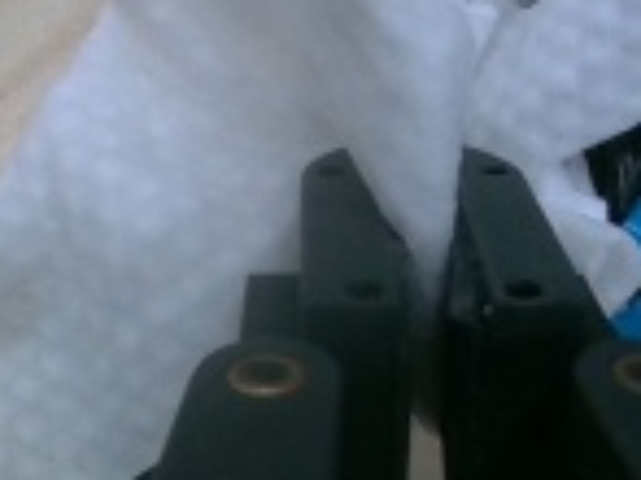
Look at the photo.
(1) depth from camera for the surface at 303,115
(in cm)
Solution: approx. 9.7 cm
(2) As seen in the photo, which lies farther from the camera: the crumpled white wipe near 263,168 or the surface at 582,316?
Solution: the crumpled white wipe near 263,168
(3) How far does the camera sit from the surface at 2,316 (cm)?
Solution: approx. 9.2 cm
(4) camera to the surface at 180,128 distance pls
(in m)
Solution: approx. 0.098 m
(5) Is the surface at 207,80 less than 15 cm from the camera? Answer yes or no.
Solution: yes
